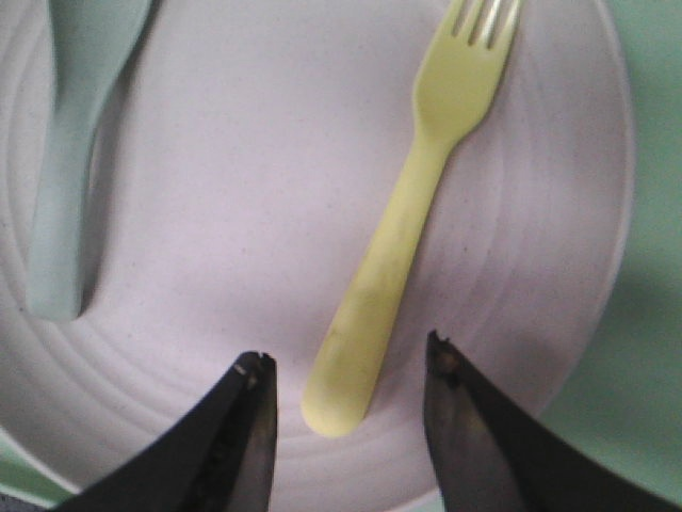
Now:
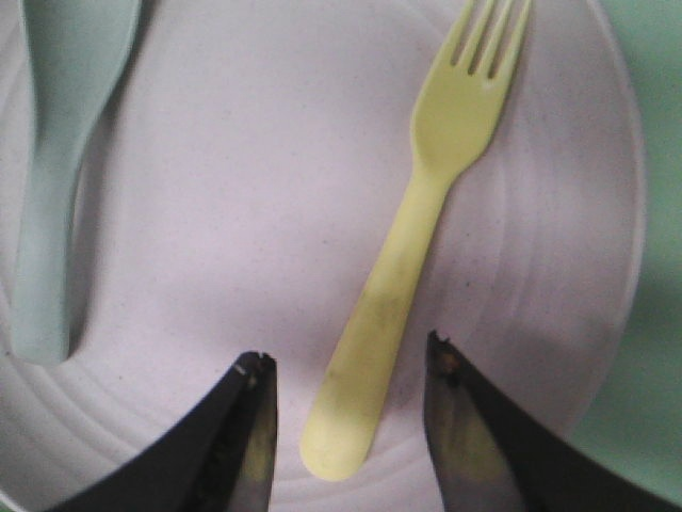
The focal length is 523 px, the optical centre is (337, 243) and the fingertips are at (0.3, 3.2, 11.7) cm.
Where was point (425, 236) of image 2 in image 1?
[425, 199]
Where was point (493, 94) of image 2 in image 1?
[492, 63]
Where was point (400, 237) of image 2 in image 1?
[401, 201]
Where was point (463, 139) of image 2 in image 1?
[462, 105]
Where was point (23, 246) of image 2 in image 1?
[41, 203]
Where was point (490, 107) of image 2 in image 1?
[489, 75]
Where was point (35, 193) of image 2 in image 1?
[53, 152]
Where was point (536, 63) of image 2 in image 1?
[533, 35]
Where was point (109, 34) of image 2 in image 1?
[126, 2]
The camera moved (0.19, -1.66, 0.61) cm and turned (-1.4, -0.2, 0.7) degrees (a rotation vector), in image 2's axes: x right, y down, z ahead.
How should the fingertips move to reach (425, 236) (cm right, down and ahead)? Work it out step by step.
In image 1: (425, 199)
Lens distortion: small
Corrected for the turn = (425, 199) rotated by (1.4, 0.2, -0.7) degrees = (426, 185)
Shift in y = 185 - 236 = -51 px
Pixels from centre = 185 - 243 = -58 px
Depth = (focal length · move down - pixels from centre · move ahead) / shift = (523 · (-1.66) - (-58) · 0.61) / (-51) = (-868.18 - (-35.38)) / (-51) = -832.8 / (-51) = 16.3 cm
Right of the camera = (x - centre x) · depth / focal length = (425 - 337) · 16.3 / 523 = 2.7 cm
Down from the camera = (y - centre y) · depth / focal length = (236 - 243) · 16.3 / 523 = -0.2 cm
From the fingertips = (right, down, depth) - fingertips = (2.7, -0.2, 16.3) - (0.3, 3.2, 11.7) = (2.4, -3.4, 4.6) cm
Would the fingertips close on that exact spot? no
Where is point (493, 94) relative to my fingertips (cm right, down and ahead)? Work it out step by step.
In image 1: (492, 63)
Lens distortion: small
Corrected for the turn = (492, 63) rotated by (1.4, 0.2, -0.7) degrees = (493, 46)
Shift in y = 46 - 94 = -48 px
Pixels from centre = 46 - 243 = -197 px
Depth = (focal length · move down - pixels from centre · move ahead) / shift = (523 · (-1.66) - (-197) · 0.61) / (-48) = (-868.18 - (-120.17)) / (-48) = -748.01 / (-48) = 15.6 cm
Right of the camera = (x - centre x) · depth / focal length = (493 - 337) · 15.6 / 523 = 4.7 cm
Down from the camera = (y - centre y) · depth / focal length = (94 - 243) · 15.6 / 523 = -4.4 cm
From the fingertips = (right, down, depth) - fingertips = (4.7, -4.4, 15.6) - (0.3, 3.2, 11.7) = (4.4, -7.6, 3.9) cm
Would the fingertips close on that exact spot? no
